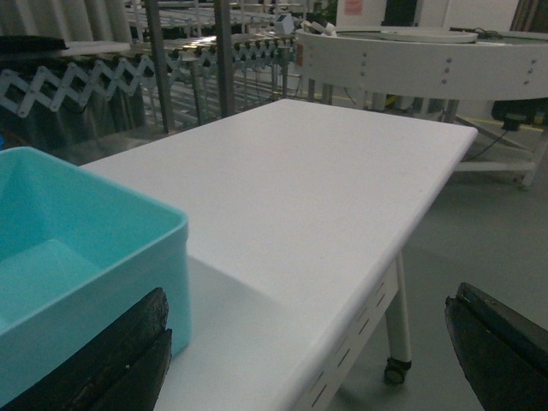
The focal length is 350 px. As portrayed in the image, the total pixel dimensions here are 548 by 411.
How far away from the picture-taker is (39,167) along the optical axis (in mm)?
318

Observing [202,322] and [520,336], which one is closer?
[520,336]

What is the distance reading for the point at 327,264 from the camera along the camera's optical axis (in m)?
0.346

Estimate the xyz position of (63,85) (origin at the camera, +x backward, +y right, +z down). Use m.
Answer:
(-1.387, -0.880, -0.518)

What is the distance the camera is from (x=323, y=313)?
11.37 inches

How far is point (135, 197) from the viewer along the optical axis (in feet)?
0.778

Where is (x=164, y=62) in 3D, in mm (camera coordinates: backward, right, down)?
(-1422, -483, -622)

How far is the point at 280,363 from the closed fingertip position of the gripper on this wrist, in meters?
0.171

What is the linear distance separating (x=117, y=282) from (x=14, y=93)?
1.528 m

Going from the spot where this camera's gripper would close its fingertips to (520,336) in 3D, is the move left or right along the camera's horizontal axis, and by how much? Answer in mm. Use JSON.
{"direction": "right", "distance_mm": 44}

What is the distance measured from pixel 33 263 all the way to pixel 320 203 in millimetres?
324

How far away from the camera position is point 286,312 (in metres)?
0.289

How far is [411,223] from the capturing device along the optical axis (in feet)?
1.381

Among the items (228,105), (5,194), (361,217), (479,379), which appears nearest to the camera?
(479,379)

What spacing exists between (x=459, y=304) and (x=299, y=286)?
22.6cm

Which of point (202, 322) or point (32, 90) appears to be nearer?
point (202, 322)

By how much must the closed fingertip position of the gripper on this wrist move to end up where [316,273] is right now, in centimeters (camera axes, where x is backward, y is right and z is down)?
(-23.3, 2.4, 3.6)

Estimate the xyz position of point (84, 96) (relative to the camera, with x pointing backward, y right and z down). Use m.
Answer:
(-1.459, -0.838, -0.498)

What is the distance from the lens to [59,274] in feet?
1.061

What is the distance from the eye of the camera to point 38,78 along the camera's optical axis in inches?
51.80

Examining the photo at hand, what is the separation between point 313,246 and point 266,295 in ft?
0.296

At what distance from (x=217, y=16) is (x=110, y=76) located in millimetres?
681

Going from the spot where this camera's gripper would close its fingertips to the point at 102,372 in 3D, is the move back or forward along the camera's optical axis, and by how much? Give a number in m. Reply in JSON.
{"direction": "back", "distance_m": 0.032}

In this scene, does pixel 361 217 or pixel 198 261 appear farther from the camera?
pixel 361 217

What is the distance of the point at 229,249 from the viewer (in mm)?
365

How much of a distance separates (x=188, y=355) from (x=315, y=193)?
28.9 cm

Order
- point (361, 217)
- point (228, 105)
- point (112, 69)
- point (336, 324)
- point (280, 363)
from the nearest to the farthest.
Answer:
point (280, 363)
point (336, 324)
point (361, 217)
point (228, 105)
point (112, 69)
